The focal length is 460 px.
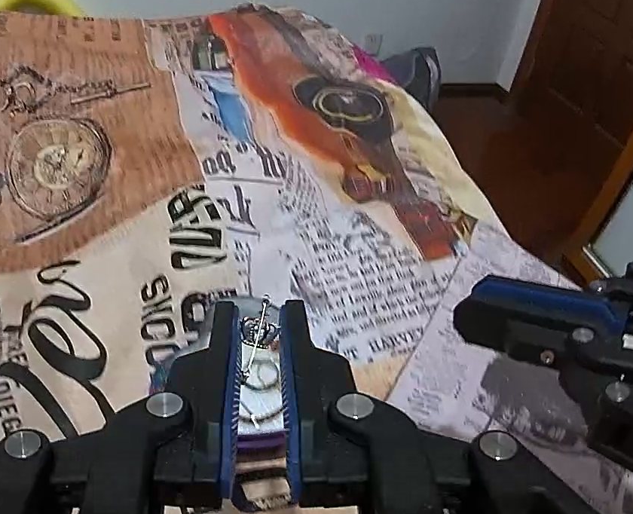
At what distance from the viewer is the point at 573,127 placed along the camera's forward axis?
71.39 inches

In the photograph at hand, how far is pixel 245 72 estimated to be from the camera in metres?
0.67

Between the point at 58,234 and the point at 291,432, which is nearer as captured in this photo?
the point at 291,432

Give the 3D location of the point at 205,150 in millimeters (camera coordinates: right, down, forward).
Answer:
(-113, -108, 454)

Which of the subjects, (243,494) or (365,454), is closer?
(365,454)

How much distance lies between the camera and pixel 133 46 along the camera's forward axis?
0.63 meters

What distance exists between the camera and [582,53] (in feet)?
5.41

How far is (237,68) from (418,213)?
41.3cm

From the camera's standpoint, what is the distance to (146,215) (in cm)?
39.2

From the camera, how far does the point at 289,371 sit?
0.315 feet

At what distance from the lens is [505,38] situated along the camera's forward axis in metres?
1.96

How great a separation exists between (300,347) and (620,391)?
0.276 feet

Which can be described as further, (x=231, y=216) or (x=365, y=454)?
(x=231, y=216)

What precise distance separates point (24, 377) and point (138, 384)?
7.3 cm

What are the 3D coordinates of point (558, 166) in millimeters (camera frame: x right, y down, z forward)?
(1120, -373, 1886)

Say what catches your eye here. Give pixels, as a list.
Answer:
- thin chain (262, 376)

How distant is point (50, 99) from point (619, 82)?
6.520 feet

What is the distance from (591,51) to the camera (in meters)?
1.60
